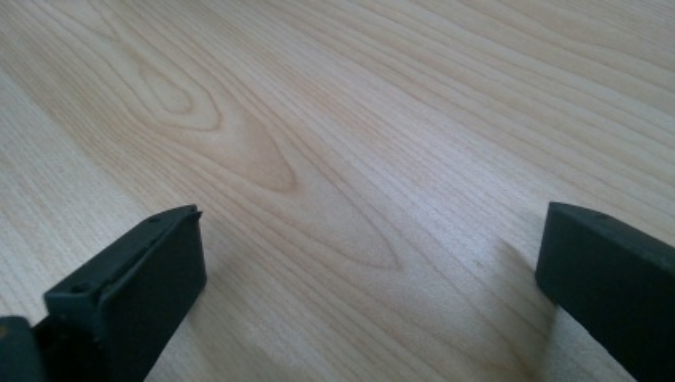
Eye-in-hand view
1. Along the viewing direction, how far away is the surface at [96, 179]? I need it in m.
around 0.112 meters
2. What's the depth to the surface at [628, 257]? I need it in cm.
around 6.2 centimeters
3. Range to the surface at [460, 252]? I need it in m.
around 0.102 meters
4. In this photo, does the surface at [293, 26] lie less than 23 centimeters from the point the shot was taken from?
yes
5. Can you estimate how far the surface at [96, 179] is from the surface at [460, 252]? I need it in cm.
around 11.8 centimeters
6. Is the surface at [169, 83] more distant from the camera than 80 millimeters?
yes
